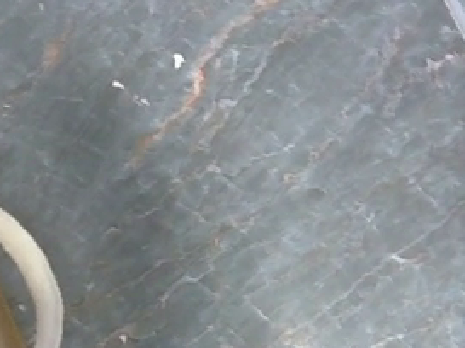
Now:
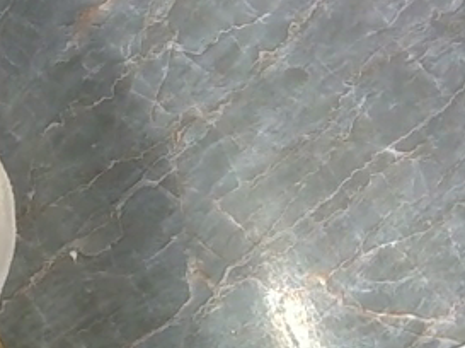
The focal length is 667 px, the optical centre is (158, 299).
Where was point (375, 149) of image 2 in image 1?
[382, 256]
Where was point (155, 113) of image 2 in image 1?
[197, 222]
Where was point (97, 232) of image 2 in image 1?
[144, 320]
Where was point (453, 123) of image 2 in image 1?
[450, 236]
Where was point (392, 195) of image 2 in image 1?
[398, 295]
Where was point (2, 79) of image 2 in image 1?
[71, 191]
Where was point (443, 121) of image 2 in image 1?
[441, 235]
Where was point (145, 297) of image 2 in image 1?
out of view
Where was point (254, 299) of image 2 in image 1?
out of view
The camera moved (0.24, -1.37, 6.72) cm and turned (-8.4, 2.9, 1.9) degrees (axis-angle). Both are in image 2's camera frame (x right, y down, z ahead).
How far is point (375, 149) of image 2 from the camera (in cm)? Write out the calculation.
Same point in image 1: (382, 256)
Lens distortion: small
Without the rotation = (382, 256) rotated by (8.4, -2.9, -1.9) degrees = (346, 151)
Parallax in x = 346 - 375 = -29 px
Pixels from centre = 346 - 158 = 188 px
Depth = (focal length × move right - pixels from centre × move ahead) / parallax = (667 × 0.24 - 188 × 6.72) / (-29) = (160.08 - 1263.36) / (-29) = -1103.28 / (-29) = 38.0 cm
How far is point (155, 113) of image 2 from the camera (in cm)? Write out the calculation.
Same point in image 1: (197, 222)
Lens distortion: small
Without the rotation = (197, 222) rotated by (8.4, -2.9, -1.9) degrees = (159, 120)
Parallax in y = 120 - 113 = 7 px, too small to triangulate
Depth ≈ 39.4 cm
